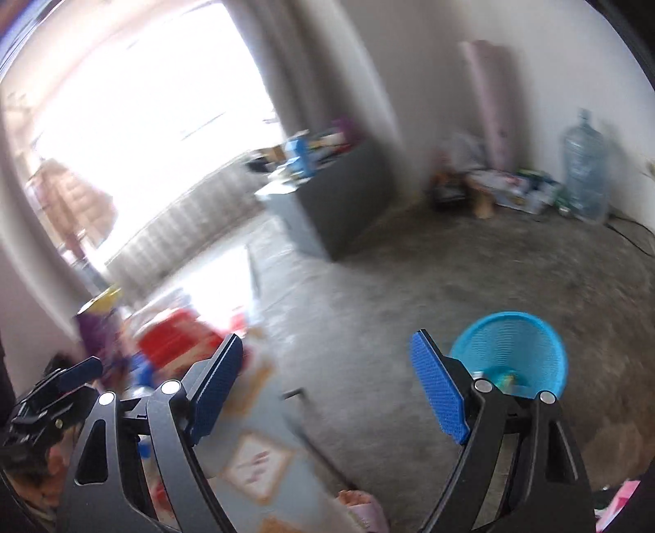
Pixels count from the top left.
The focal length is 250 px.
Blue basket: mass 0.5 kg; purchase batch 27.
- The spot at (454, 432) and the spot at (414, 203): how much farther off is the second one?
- Estimated 48.5 inches.
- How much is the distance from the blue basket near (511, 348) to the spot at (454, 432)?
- Looks like 23.1 inches.
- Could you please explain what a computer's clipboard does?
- It temporarily holds copied or cut data so that it can be pasted elsewhere.
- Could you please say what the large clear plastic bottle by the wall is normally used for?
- Holding drinking water
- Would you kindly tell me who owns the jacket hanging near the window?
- I'm sorry, but the photo can't show who owns the jacket.
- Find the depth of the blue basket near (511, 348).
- It's roughly 18.3 inches from the lens.
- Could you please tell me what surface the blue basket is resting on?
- The grey floor
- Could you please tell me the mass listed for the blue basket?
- 0.5 kg
